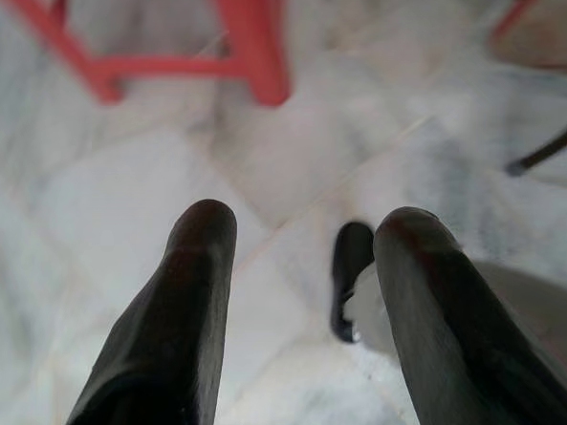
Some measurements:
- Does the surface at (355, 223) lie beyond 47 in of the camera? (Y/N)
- N
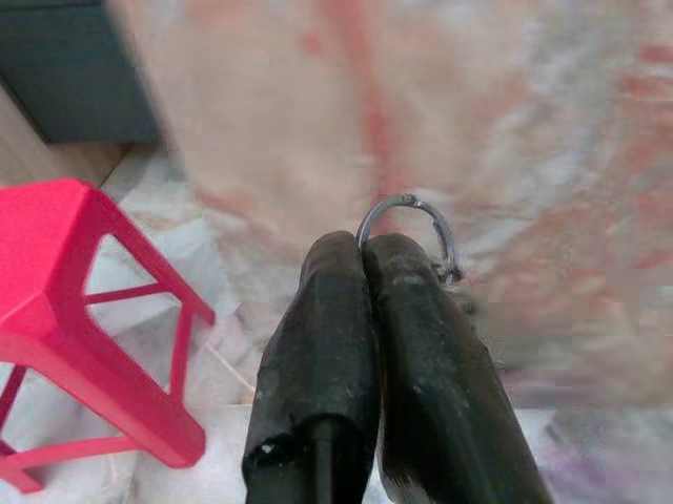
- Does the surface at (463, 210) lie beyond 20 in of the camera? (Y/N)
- N
